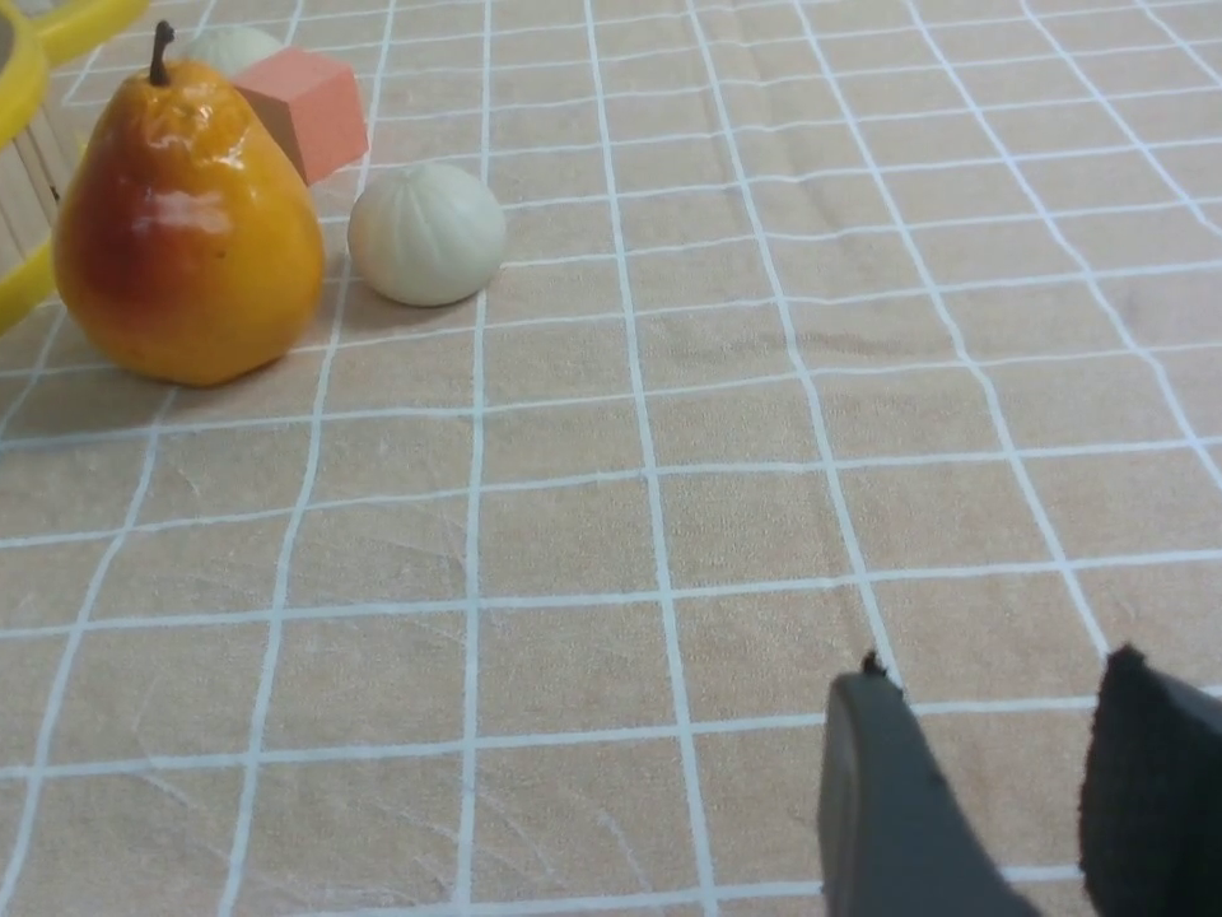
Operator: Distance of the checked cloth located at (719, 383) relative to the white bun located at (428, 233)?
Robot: 10.2 centimetres
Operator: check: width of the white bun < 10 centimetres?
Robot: yes
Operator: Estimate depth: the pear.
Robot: 30.8 centimetres
